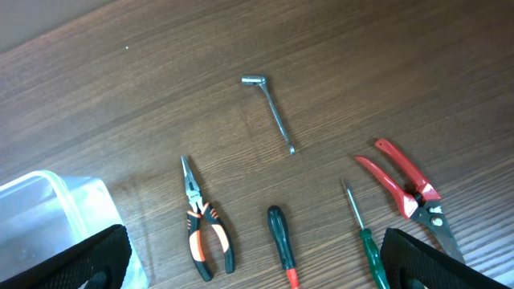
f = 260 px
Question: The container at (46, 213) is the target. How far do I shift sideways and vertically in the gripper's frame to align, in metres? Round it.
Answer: left 0.30, down 0.18

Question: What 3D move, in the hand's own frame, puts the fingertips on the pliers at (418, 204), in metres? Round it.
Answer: right 0.20, down 0.13, forward 0.19

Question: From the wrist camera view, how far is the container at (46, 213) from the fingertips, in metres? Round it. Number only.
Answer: 0.42

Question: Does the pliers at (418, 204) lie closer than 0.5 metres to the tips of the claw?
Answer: Yes

